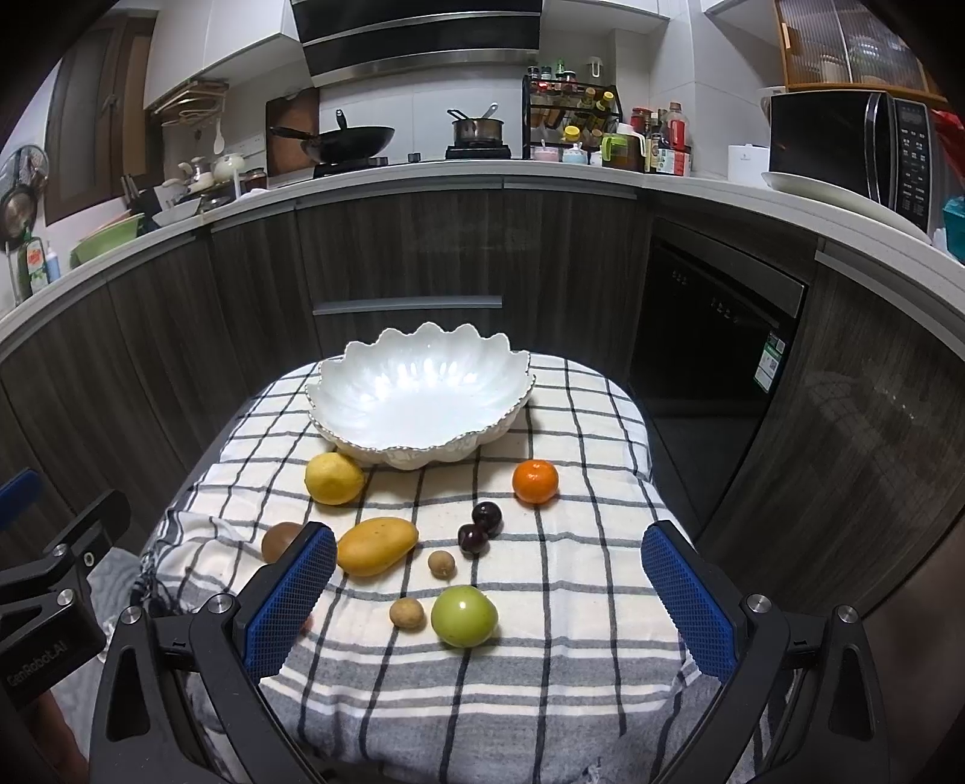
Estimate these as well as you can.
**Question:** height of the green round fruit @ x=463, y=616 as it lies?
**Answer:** 4.5 centimeters

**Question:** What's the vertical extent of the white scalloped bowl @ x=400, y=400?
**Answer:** 6.4 centimeters

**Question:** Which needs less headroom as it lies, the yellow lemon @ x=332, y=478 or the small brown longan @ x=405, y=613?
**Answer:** the small brown longan

